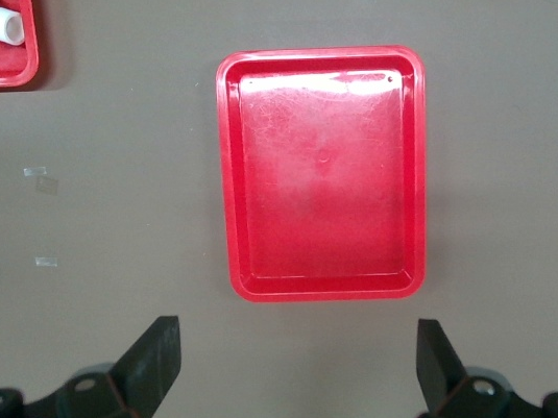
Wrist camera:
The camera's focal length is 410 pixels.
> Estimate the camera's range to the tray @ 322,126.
0.544 meters.
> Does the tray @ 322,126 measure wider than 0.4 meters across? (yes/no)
No.
